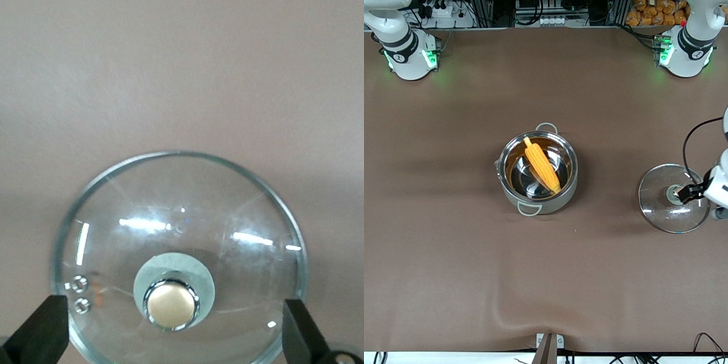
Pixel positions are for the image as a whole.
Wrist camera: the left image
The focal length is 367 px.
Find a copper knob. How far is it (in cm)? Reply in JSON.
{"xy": [172, 302], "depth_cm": 29.2}
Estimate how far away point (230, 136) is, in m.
0.34
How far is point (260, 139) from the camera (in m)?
0.34
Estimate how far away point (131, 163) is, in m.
0.34
